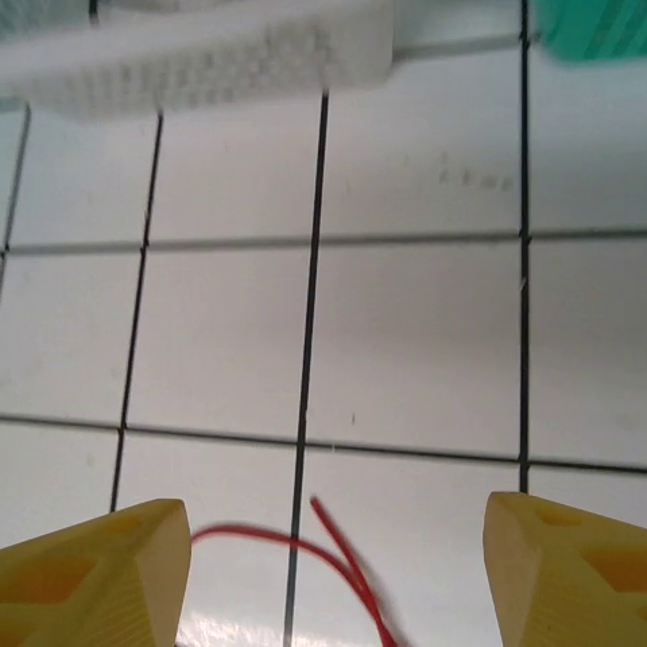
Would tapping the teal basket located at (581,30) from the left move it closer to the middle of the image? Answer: no
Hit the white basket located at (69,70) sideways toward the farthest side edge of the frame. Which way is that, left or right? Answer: right
